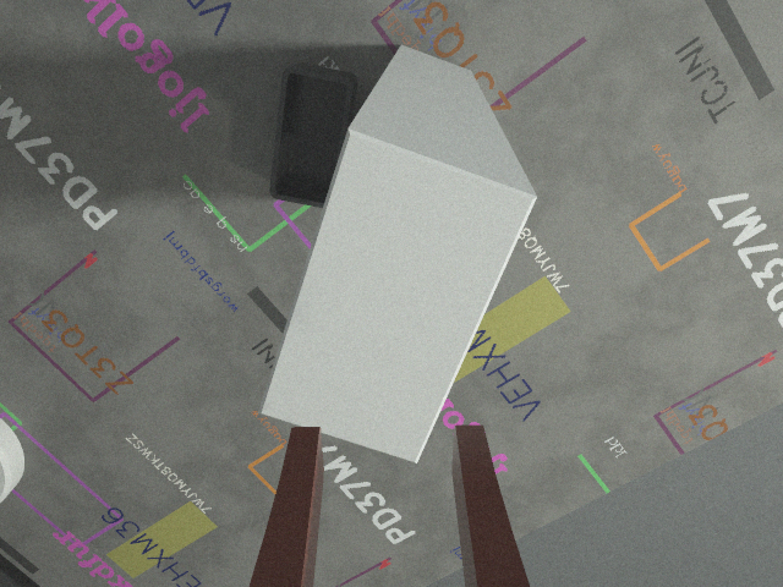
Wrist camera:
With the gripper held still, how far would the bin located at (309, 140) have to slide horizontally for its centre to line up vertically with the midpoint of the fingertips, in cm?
approximately 5.8 cm
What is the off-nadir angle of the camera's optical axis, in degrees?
approximately 24 deg
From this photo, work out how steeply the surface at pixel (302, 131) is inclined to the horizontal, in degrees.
approximately 0 deg
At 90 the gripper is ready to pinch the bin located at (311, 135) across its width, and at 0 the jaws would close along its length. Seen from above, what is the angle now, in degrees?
approximately 79 deg
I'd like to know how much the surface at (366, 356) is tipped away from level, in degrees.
approximately 0 deg
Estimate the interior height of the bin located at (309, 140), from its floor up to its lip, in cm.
approximately 2.3 cm
